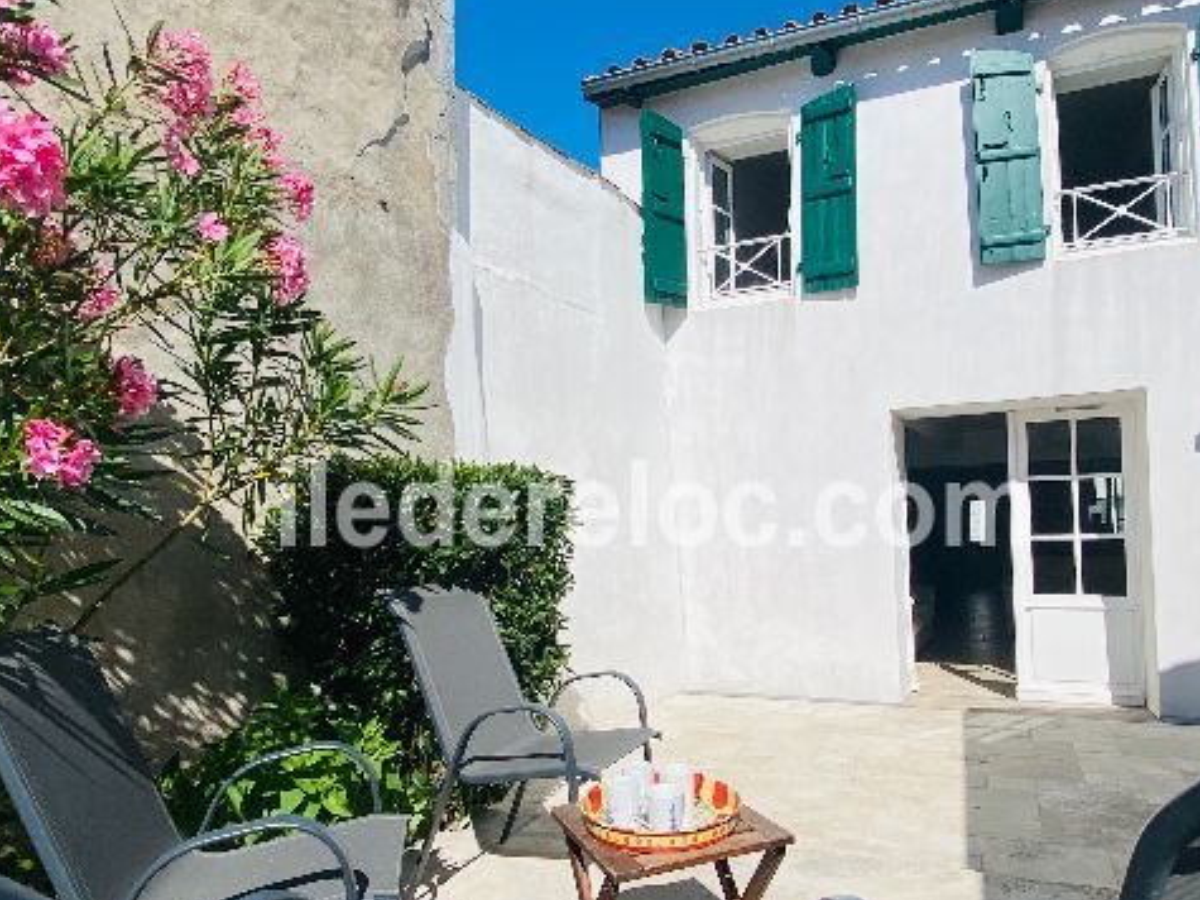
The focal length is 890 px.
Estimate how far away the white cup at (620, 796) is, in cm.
235.0
